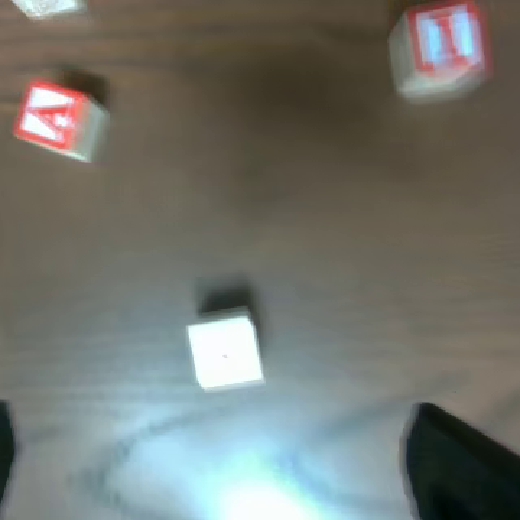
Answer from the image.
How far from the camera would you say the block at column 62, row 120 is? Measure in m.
0.230 m from the camera.
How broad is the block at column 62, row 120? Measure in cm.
That'd be about 3.1 cm.
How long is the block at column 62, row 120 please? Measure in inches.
Approximately 1.7 in.
